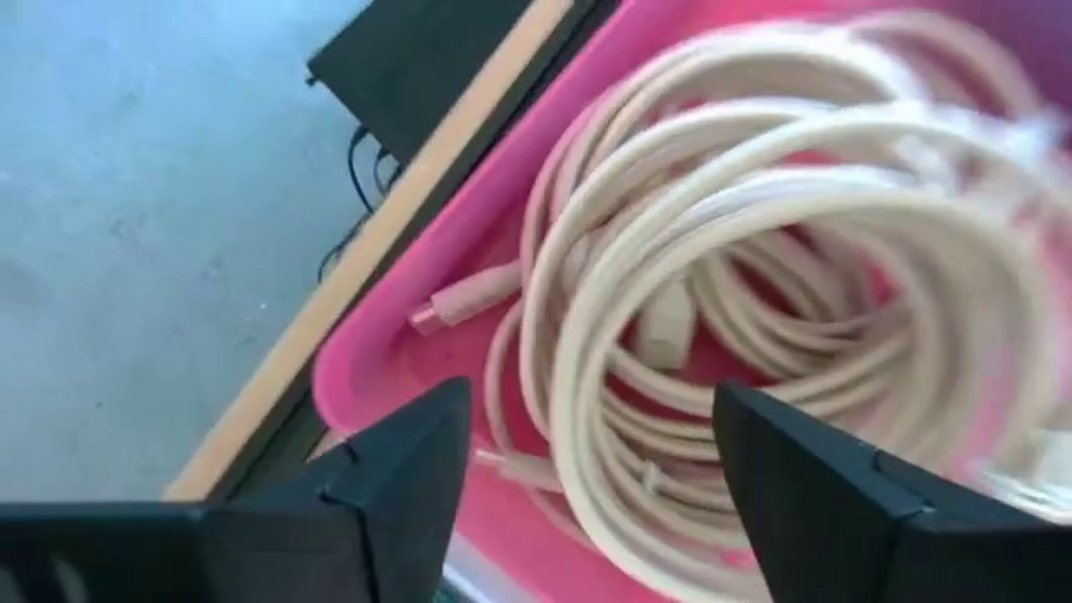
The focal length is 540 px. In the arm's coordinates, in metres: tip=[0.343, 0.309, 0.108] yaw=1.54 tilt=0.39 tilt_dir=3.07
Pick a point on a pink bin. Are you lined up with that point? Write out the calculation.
Pink bin: at (407, 360)
Going straight down, the gripper lands at: (579, 387)
Error right in the picture ~ -0.057 m
Error up in the picture ~ 0.003 m
Picture right, in the arm's axes = (cos(yaw), sin(yaw)) = (cos(1.54), sin(1.54)) = (0.031, 1.000)
Picture up, in the arm's axes = (-sin(yaw), cos(yaw)) = (-1.000, 0.031)
Move = error right * picture right + error up * picture up = -0.057 * (0.031, 1.000) + 0.003 * (-1.000, 0.031) = (-0.005, -0.057) m
New position = tip + move = (0.343, 0.309) + (-0.005, -0.057) = (0.338, 0.252) m
Distance to move = sqrt((-0.005)**2 + (-0.057)**2) = 0.057 m
Lined up (within 0.02 m)? 0.057 >= 0.02, so no
